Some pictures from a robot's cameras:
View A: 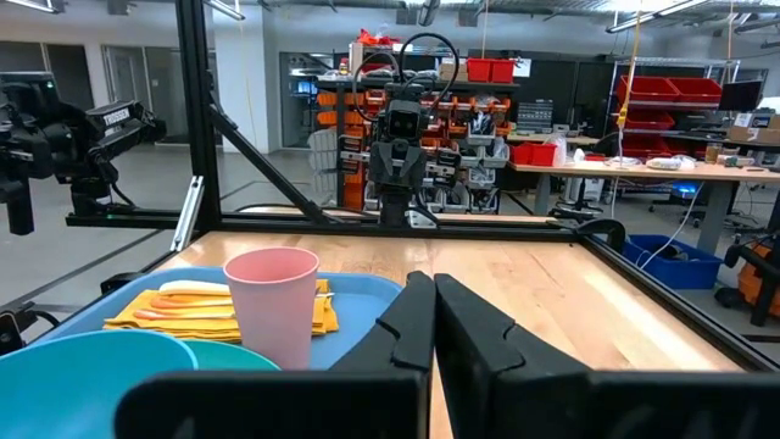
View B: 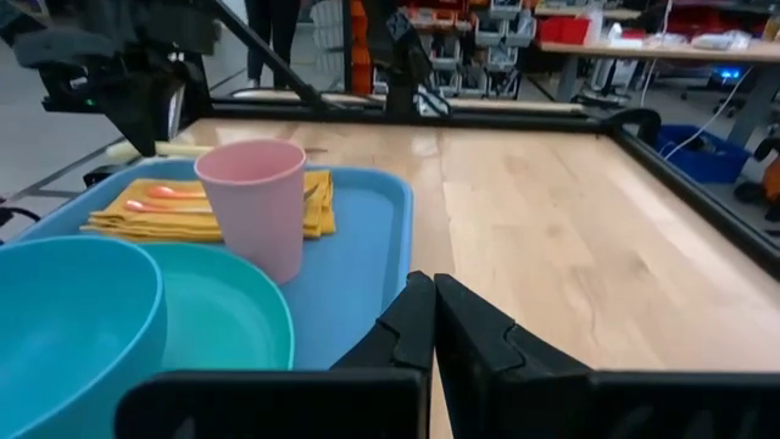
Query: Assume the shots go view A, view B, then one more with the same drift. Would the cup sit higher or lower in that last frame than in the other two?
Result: higher
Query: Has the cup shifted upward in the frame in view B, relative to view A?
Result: yes
